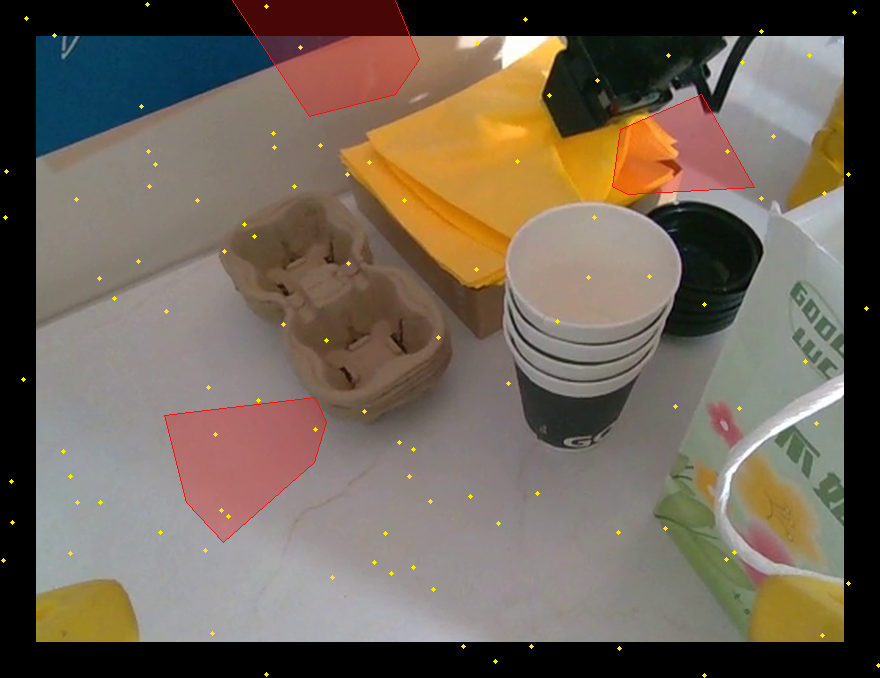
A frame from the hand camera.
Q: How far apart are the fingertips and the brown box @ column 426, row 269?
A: About 0.422 m straight-line.
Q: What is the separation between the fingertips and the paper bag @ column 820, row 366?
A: 0.161 m, roughly.
